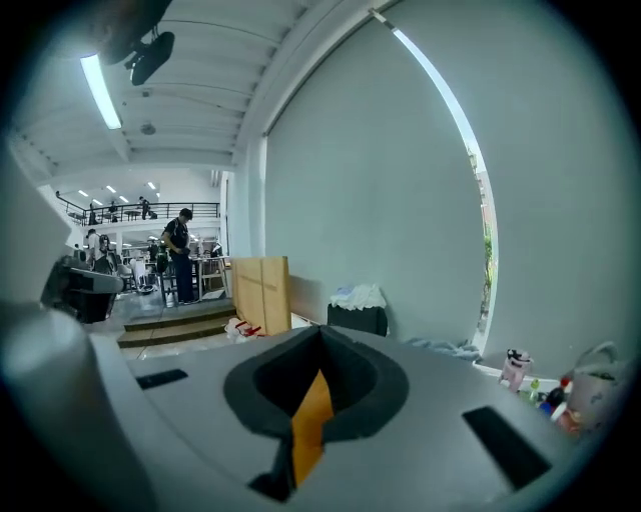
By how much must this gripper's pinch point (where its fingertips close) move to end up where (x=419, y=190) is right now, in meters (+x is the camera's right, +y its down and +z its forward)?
(0.396, -0.301, 0.395)

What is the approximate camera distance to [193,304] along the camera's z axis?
2.03 m

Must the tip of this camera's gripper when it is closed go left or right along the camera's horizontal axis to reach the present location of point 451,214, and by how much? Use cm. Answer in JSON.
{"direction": "right", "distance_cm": 47.6}

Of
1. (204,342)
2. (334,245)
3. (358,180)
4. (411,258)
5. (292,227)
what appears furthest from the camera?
(204,342)

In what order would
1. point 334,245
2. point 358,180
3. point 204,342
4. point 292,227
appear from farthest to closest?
point 204,342 > point 292,227 > point 334,245 > point 358,180

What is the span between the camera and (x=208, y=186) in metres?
5.13

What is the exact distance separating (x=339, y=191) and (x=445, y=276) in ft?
2.16

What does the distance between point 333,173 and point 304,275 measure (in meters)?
0.71

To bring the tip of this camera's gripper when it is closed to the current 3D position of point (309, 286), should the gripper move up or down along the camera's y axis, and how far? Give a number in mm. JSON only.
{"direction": "down", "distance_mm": 179}

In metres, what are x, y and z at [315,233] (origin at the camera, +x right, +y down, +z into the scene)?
(-0.021, -0.135, 0.981)

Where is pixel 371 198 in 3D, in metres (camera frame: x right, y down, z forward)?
(0.244, -0.262, 0.667)

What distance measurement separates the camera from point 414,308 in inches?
22.24

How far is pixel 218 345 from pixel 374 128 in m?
2.37

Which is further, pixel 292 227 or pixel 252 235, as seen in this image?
pixel 252 235

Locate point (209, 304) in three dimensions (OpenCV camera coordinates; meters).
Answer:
(-1.818, 0.840, 2.127)

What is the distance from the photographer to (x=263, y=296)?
1141mm

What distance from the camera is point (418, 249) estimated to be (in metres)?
0.54

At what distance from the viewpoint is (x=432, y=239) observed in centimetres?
49.3

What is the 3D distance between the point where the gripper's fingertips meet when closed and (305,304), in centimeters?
106.9

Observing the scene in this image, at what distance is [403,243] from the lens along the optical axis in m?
0.58

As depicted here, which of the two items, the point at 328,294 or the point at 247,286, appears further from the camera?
the point at 247,286

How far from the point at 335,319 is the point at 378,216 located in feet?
1.80

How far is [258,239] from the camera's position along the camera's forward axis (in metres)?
1.57

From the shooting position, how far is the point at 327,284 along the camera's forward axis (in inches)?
36.81

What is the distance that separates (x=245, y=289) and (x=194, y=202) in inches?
228.02

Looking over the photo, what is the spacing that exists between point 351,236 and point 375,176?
1.046 feet

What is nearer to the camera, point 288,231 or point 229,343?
point 288,231
